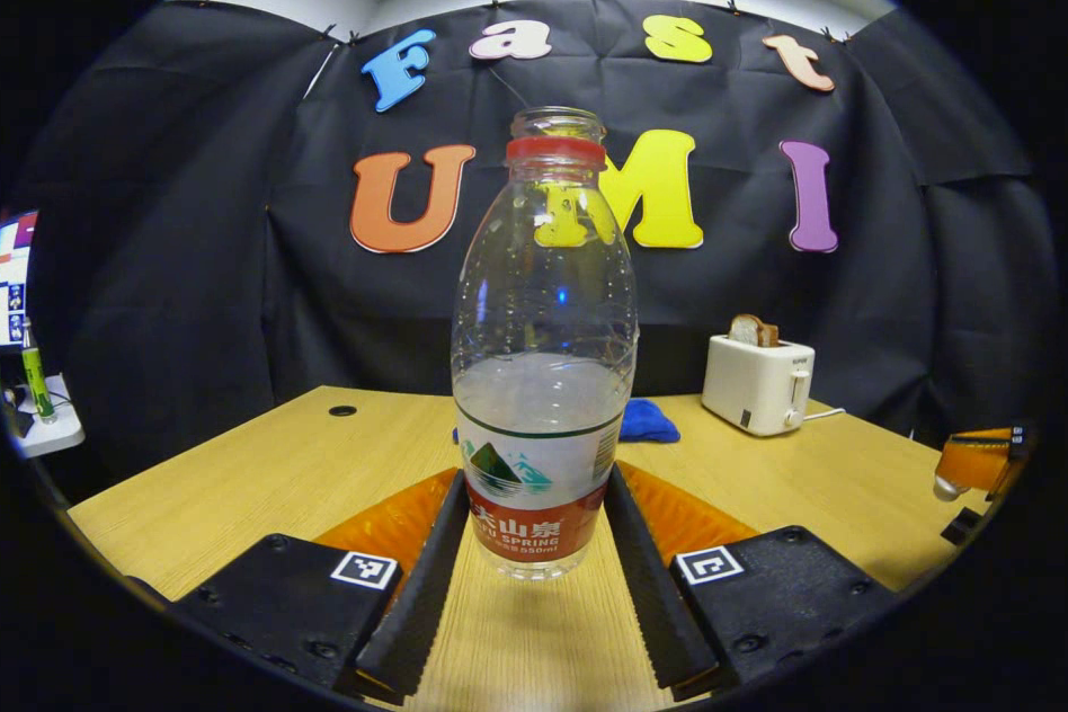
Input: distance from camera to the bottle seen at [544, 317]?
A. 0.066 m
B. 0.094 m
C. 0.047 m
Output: B. 0.094 m
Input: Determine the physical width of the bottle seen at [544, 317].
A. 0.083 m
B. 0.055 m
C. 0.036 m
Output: B. 0.055 m
